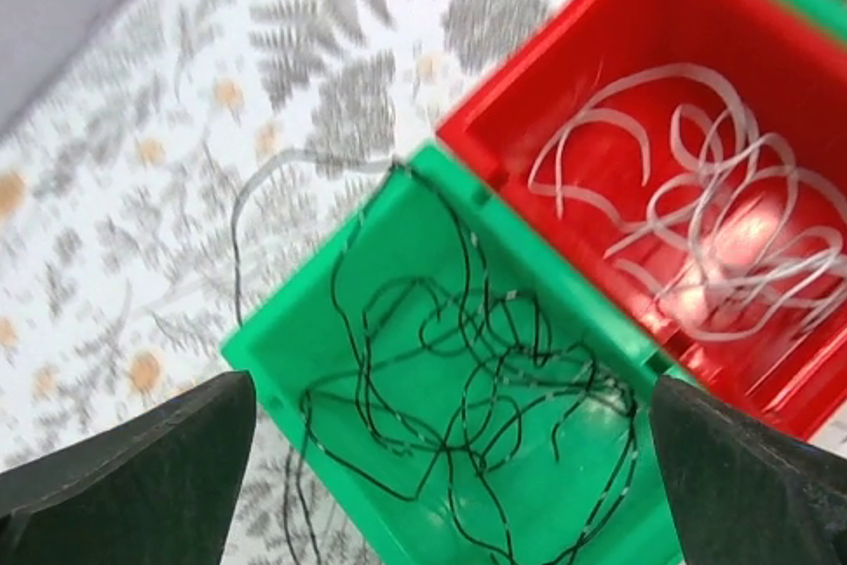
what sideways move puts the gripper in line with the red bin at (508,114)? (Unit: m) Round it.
0.02m right
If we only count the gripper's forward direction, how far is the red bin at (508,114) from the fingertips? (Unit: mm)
Approx. 158mm
